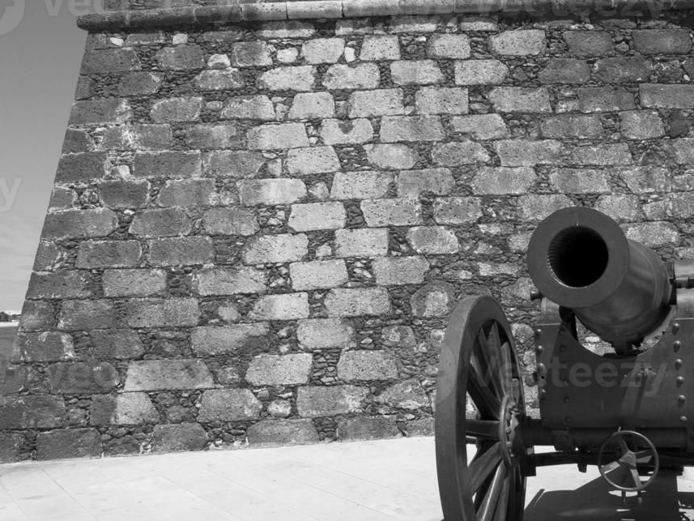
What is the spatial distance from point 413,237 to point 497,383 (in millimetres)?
2827

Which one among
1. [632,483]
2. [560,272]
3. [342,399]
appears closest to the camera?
[560,272]

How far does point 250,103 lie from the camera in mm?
6029

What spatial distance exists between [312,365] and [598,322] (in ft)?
10.8

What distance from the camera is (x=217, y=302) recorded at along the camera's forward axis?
586cm

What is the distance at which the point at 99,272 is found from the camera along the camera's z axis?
5963mm

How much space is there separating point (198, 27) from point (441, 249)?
2.66 metres

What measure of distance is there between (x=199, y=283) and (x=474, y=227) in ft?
7.03

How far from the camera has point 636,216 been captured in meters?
5.71

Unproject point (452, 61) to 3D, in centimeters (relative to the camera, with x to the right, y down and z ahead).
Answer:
(84, -160, 592)

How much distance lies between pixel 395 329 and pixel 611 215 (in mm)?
1931

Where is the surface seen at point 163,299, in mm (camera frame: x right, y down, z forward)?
(-1379, 289, 5889)

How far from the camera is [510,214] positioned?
18.8 feet

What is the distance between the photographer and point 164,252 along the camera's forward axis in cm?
594

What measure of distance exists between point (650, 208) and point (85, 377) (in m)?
4.49

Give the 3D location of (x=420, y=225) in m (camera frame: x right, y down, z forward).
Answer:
(0.57, -0.27, 5.79)

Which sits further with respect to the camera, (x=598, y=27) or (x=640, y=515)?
(x=598, y=27)

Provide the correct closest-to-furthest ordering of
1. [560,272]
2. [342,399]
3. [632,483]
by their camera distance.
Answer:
[560,272]
[632,483]
[342,399]

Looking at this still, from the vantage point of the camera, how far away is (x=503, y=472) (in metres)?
2.95

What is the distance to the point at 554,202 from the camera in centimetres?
573

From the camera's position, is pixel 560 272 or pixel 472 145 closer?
pixel 560 272

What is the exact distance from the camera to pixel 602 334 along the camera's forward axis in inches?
114
